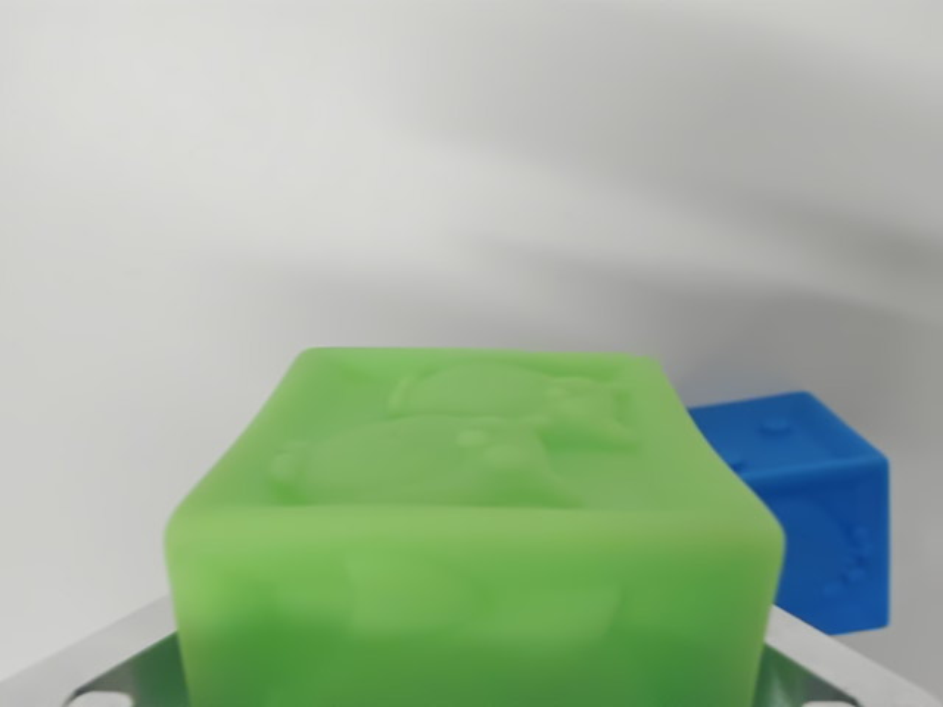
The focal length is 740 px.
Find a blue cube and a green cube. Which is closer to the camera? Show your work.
Blue cube: at (819, 477), depth ≈ 19.9 cm
Green cube: at (433, 526), depth ≈ 6.9 cm
Comparison: 6.9 < 19.9
Closer: green cube
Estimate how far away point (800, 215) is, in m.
0.227
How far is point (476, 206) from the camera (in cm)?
22.7
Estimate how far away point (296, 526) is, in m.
0.069
